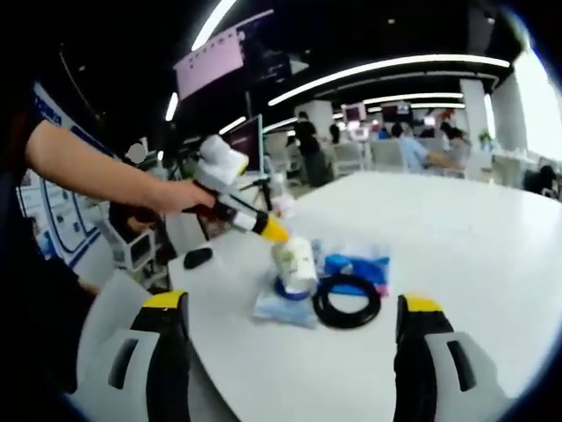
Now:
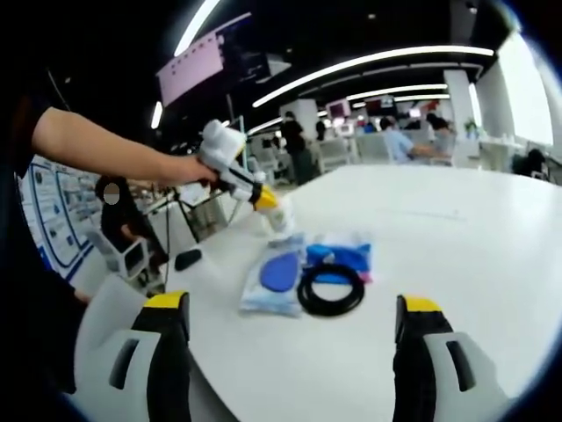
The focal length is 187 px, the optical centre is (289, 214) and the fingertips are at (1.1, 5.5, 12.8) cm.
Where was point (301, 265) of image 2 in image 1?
[318, 274]
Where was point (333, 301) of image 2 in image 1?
[349, 313]
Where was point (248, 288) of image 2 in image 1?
[261, 295]
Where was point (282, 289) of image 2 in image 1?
[297, 298]
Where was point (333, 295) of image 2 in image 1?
[349, 307]
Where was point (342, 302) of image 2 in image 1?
[358, 315]
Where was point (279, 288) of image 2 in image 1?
[294, 297]
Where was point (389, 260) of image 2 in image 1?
[405, 273]
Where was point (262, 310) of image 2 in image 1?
[276, 318]
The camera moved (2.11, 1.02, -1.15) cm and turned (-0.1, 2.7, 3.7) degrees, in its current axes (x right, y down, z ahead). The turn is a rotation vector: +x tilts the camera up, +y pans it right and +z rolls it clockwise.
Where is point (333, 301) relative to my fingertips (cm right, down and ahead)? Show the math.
Same point in image 1: (349, 313)
Lens distortion: too large to triangulate
Depth: about 25.3 cm
Right of the camera: about 6.5 cm
Down from the camera: about 13.1 cm
From the fingertips = (right, down, depth) - fingertips = (6.5, 13.1, 25.3) - (1.1, 5.5, 12.8) = (5.4, 7.6, 12.5) cm
Between the fingers? no
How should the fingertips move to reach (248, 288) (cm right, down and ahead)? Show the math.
Same point in image 1: (261, 295)
Lens distortion: too large to triangulate
Depth: about 32.3 cm
Right of the camera: about -7.6 cm
Down from the camera: about 14.0 cm
From the fingertips = (right, down, depth) - fingertips = (-7.6, 14.0, 32.3) - (1.1, 5.5, 12.8) = (-8.7, 8.5, 19.5) cm
Between the fingers? no
